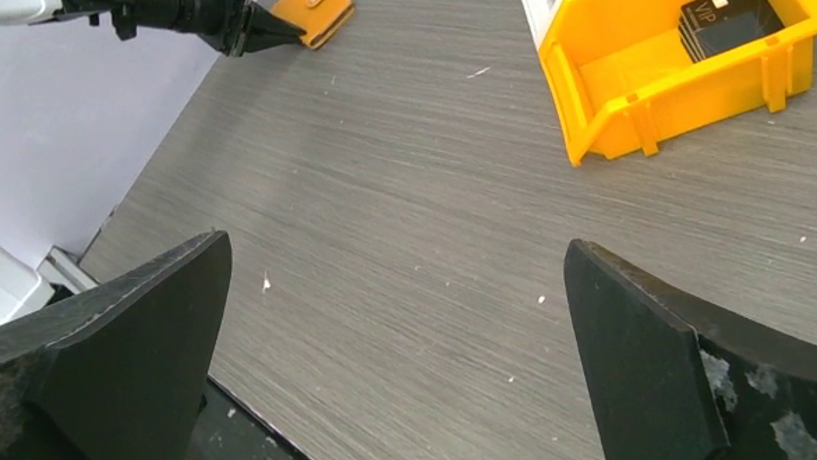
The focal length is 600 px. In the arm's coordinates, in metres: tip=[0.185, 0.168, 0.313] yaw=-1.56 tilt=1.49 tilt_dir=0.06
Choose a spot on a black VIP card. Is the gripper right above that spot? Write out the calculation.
Black VIP card: pixel (727, 20)
Where the gripper would land: (641, 451)
Error right in the image ≈ 0.129 m
Error up in the image ≈ 0.280 m
Image right, in the arm's axes = (cos(yaw), sin(yaw)) = (cos(-1.56), sin(-1.56)) = (0.011, -1.000)
Image up, in the arm's axes = (-sin(yaw), cos(yaw)) = (1.000, 0.011)
Move = error right · image right + error up · image up = 0.129 · (0.011, -1.000) + 0.280 · (1.000, 0.011) = (0.281, -0.126) m
Target = tip + move = (0.185, 0.168) + (0.281, -0.126) = (0.466, 0.042) m
Length of the move = √(0.281² + (-0.126)²) = 0.308 m
Lined up (within 0.02 m)? 0.308 ≥ 0.02, so no
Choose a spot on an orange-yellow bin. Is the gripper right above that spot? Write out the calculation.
Orange-yellow bin: pixel (636, 96)
Where the gripper would land: (641, 451)
Error right in the image ≈ 0.056 m
Error up in the image ≈ 0.201 m
Image right, in the arm's axes = (cos(yaw), sin(yaw)) = (cos(-1.56), sin(-1.56)) = (0.011, -1.000)
Image up, in the arm's axes = (-sin(yaw), cos(yaw)) = (1.000, 0.011)
Move = error right · image right + error up · image up = 0.056 · (0.011, -1.000) + 0.201 · (1.000, 0.011) = (0.202, -0.054) m
Target = tip + move = (0.185, 0.168) + (0.202, -0.054) = (0.387, 0.114) m
Length of the move = √(0.202² + (-0.054)²) = 0.209 m
Lined up (within 0.02 m)? 0.209 ≥ 0.02, so no
